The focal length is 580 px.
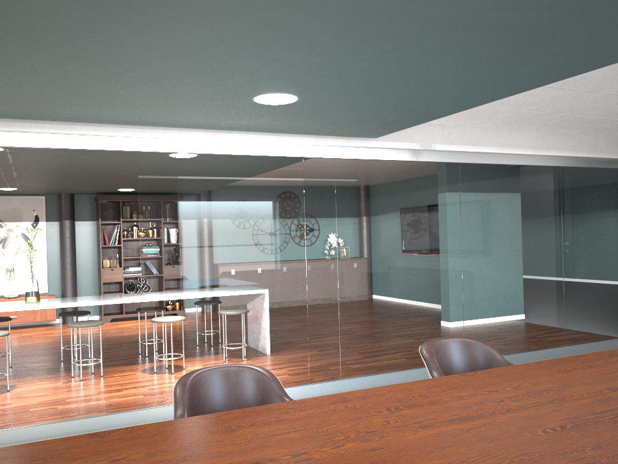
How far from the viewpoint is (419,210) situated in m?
5.00

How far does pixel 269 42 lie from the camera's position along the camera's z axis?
7.58ft

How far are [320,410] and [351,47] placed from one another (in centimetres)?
146

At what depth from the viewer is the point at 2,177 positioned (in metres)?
6.61

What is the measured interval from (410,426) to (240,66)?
1.74 metres

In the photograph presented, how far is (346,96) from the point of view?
3.25 meters

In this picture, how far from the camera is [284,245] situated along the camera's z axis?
14.6ft

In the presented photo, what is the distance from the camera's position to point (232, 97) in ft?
10.4

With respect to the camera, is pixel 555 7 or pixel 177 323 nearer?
pixel 555 7

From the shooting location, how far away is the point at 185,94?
3.08 meters

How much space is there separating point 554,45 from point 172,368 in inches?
123

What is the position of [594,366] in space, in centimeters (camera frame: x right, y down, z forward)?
(113, 53, 228)

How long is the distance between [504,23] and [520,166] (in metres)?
3.58

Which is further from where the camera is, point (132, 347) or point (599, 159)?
point (132, 347)

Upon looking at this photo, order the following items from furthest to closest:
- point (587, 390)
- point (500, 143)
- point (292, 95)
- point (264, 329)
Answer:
point (500, 143)
point (264, 329)
point (292, 95)
point (587, 390)

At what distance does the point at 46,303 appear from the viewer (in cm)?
536

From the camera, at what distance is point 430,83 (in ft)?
9.90

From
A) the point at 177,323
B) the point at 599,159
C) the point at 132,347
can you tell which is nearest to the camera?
the point at 177,323

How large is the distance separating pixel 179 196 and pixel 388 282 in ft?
6.20

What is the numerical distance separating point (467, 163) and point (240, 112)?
251 cm

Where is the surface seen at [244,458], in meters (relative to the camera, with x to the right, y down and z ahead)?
(-0.16, 0.56, 1.43)

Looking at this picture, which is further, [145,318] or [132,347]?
[132,347]

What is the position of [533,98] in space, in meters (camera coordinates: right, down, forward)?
(1.61, -0.95, 4.14)
